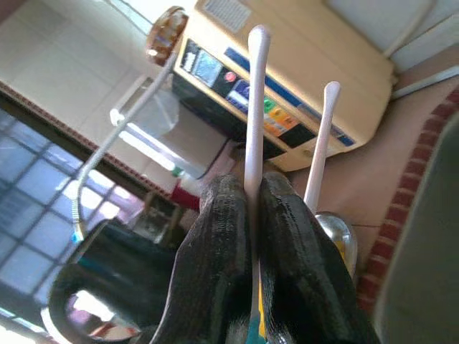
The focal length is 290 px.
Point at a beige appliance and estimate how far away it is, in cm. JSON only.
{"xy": [316, 49], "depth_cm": 35.1}
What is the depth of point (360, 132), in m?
0.347
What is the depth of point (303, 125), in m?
0.381
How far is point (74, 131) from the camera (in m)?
1.060
